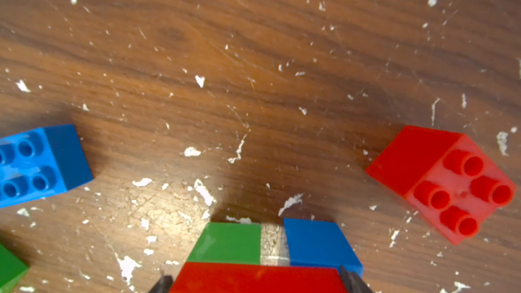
(1) Which side of the photo, bottom or top, should a crop start from so that the small blue brick at (21, 168) disappears before the green square brick at (229, 242)?
Solution: top
(2) Hit the small blue brick at (21, 168) from its left side, as seen in the image: would it move toward the picture's middle?
Solution: yes
(3) If someone said the small blue brick at (21, 168) is to the right of the green square brick at (229, 242) in this photo, would they be right?
Solution: no
